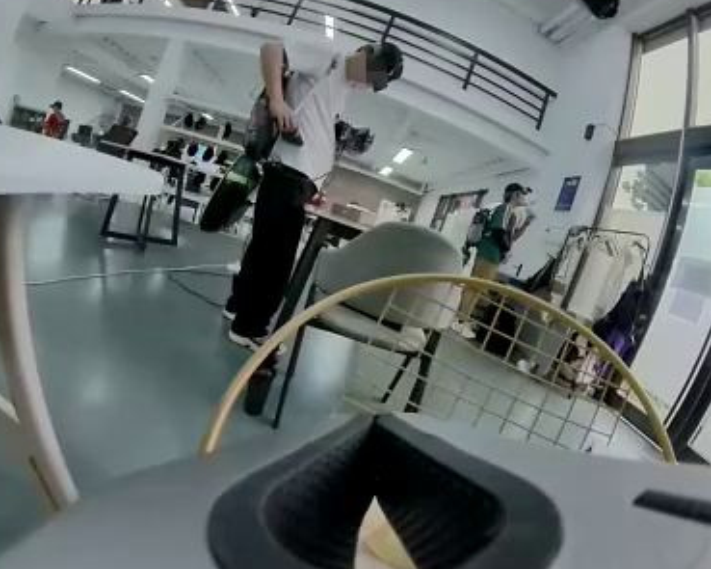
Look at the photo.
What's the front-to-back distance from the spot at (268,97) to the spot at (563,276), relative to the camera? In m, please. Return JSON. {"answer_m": 1.67}
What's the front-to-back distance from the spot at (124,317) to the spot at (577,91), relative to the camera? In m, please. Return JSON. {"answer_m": 1.68}
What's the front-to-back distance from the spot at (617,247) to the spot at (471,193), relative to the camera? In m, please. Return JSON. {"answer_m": 2.55}
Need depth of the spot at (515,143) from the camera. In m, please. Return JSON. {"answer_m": 3.36}
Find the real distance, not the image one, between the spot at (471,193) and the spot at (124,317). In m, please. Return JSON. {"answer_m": 4.95}
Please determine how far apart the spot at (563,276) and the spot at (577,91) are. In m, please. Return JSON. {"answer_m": 2.70}
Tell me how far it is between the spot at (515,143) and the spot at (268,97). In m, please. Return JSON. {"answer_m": 3.65}
